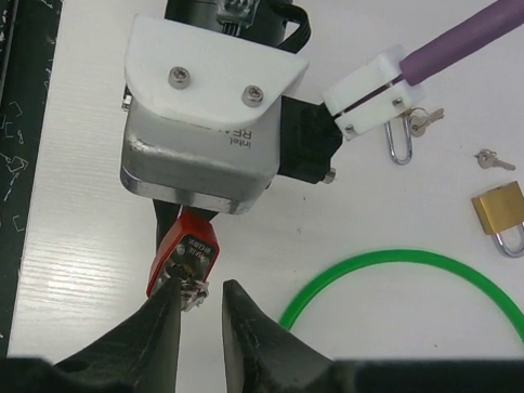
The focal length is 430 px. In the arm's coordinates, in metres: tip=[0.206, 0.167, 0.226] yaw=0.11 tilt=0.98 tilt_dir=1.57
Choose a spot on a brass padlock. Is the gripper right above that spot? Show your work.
Brass padlock: at (500, 208)
Where the gripper would land: (193, 289)
Offset right in the picture ≈ 0.326 m
Offset up in the picture ≈ 0.073 m
Picture right, in the arm's axes = (cos(yaw), sin(yaw)) = (cos(0.11), sin(0.11)) = (0.994, 0.110)
Picture up, in the arm's axes = (-sin(yaw), cos(yaw)) = (-0.110, 0.994)
Move = offset right × picture right + offset up × picture up = 0.326 × (0.994, 0.110) + 0.073 × (-0.110, 0.994) = (0.316, 0.108) m
New position = tip + move = (0.206, 0.167) + (0.316, 0.108) = (0.522, 0.275) m
Length of the move = √(0.316² + 0.108²) = 0.334 m
Lined up (within 0.02 m)? 0.334 ≥ 0.02, so no
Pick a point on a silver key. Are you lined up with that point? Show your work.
Silver key: at (486, 157)
Where the gripper would land: (193, 289)
Offset right in the picture ≈ 0.325 m
Offset up in the picture ≈ 0.127 m
Picture right, in the arm's axes = (cos(yaw), sin(yaw)) = (cos(0.11), sin(0.11)) = (0.994, 0.110)
Picture up, in the arm's axes = (-sin(yaw), cos(yaw)) = (-0.110, 0.994)
Move = offset right × picture right + offset up × picture up = 0.325 × (0.994, 0.110) + 0.127 × (-0.110, 0.994) = (0.309, 0.162) m
New position = tip + move = (0.206, 0.167) + (0.309, 0.162) = (0.515, 0.329) m
Length of the move = √(0.309² + 0.162²) = 0.349 m
Lined up (within 0.02 m)? 0.349 ≥ 0.02, so no
